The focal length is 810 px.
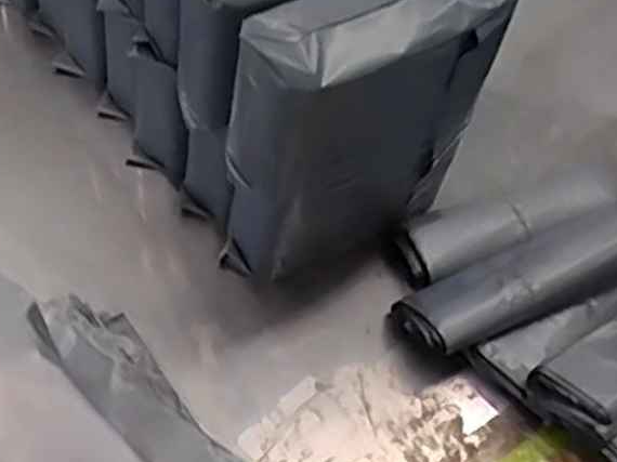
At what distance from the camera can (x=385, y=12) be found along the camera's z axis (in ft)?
1.820

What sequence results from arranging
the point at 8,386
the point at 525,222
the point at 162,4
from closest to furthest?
the point at 8,386 < the point at 162,4 < the point at 525,222

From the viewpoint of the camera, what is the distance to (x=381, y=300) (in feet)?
2.269

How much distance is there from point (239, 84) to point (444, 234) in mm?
265

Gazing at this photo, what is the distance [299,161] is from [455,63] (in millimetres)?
127

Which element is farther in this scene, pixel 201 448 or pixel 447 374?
pixel 447 374

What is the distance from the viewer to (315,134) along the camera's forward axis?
577 millimetres

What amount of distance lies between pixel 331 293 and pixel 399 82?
198 millimetres

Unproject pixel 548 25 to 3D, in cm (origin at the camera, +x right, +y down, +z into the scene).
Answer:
(28.3, -24.3, 101.4)

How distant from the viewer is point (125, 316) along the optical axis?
635mm

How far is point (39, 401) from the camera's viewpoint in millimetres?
497

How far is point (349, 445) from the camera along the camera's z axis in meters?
0.606

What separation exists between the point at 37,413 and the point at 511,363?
1.174 ft

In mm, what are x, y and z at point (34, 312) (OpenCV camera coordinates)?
(-196, 58, 556)

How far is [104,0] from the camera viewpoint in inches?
28.17

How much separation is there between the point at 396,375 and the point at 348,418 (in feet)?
0.188

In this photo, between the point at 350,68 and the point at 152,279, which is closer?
the point at 350,68

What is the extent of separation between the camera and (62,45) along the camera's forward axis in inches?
32.16

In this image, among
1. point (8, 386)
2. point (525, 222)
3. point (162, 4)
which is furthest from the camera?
point (525, 222)

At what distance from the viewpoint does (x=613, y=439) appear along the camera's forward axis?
57.8 cm

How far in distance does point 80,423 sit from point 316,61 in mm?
273

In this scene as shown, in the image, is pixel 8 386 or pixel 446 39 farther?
pixel 446 39

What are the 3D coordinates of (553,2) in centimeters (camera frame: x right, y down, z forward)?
(28.2, -26.4, 99.4)
